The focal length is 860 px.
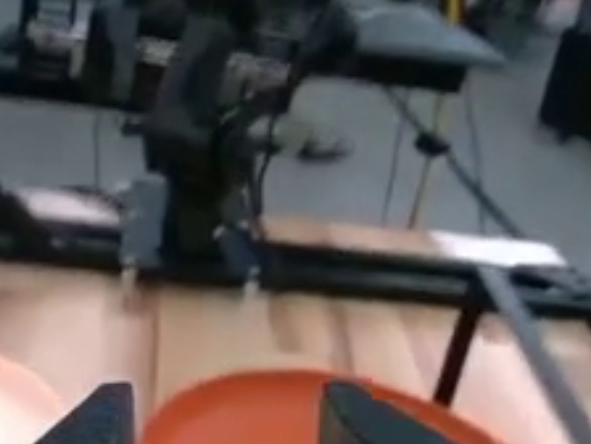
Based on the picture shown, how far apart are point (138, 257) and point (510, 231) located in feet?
7.51

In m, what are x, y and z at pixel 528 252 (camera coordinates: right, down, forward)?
(0.227, 0.032, 0.897)

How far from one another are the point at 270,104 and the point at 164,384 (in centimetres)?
20.7

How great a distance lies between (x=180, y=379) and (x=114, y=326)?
0.278 ft

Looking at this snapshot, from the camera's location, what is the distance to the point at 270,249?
2.522 ft

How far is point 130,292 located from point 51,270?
0.07 metres

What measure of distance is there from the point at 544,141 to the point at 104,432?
157.58 inches

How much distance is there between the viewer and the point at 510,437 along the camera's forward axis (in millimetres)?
603

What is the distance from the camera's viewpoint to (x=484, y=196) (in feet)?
9.78

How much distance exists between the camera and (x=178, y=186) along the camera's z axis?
0.70m

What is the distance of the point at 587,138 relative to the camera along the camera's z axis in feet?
12.85

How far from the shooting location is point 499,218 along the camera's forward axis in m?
2.85

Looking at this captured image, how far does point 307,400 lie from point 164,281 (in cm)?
29.0

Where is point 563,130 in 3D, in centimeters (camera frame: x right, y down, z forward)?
(114.7, -39.2, 399.3)

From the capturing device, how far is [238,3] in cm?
57.5

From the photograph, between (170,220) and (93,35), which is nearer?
(93,35)

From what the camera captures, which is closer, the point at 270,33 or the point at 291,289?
the point at 270,33

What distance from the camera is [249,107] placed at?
59.3 centimetres

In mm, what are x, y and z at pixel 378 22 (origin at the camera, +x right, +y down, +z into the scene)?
(110, -280, 1252)

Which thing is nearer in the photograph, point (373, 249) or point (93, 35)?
point (93, 35)

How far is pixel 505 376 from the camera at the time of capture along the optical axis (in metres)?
0.68
